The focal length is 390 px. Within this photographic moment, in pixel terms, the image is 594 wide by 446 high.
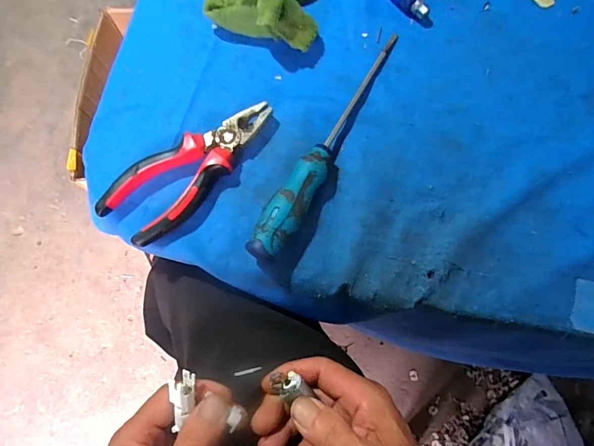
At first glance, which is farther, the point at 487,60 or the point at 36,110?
the point at 36,110

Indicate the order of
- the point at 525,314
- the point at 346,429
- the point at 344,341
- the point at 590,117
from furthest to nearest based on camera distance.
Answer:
the point at 344,341 → the point at 590,117 → the point at 525,314 → the point at 346,429

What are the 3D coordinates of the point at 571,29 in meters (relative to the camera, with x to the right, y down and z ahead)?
(0.273, -0.192, 0.391)

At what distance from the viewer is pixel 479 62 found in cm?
38.2

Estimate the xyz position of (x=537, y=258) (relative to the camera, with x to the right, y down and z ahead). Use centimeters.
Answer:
(20.0, 2.9, 32.7)

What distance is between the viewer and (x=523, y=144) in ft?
1.174

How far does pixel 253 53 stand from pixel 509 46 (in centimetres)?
25.1

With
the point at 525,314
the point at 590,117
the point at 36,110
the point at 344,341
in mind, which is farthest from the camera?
the point at 36,110

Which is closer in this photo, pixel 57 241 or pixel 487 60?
pixel 487 60

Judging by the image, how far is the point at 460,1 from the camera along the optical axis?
391 millimetres

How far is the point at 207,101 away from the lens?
1.179 feet

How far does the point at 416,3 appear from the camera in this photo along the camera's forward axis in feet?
1.225

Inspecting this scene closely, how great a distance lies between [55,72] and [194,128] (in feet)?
3.083

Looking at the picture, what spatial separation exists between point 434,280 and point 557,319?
10.3 cm

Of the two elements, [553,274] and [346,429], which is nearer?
[346,429]

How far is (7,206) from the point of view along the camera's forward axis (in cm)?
98.6

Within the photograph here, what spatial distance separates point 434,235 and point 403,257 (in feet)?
0.110

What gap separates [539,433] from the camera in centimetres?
83.6

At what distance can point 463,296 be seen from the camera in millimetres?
318

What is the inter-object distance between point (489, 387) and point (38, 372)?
3.327ft

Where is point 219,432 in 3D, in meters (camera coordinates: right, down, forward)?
(-0.054, 0.146, 0.275)

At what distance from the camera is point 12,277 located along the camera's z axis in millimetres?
943

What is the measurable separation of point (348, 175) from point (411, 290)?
0.110 meters
